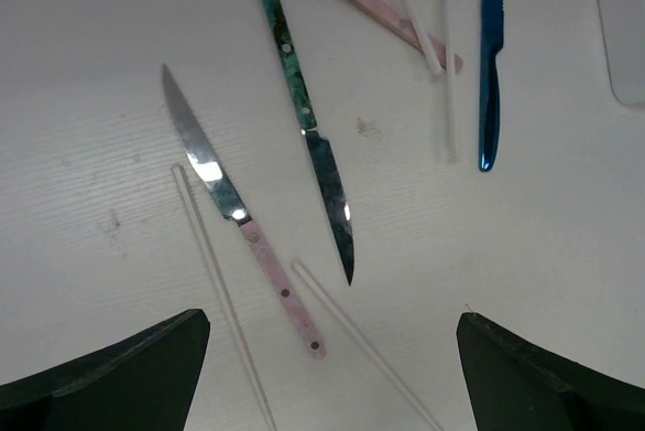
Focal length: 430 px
gripper close to the pink-handled knife near x=204, y=160: should it move right or left to line up?
Left.
Toward the pink-handled knife near x=204, y=160: must the teal-handled knife near x=319, y=146 shift left or right in the frame?
Left.
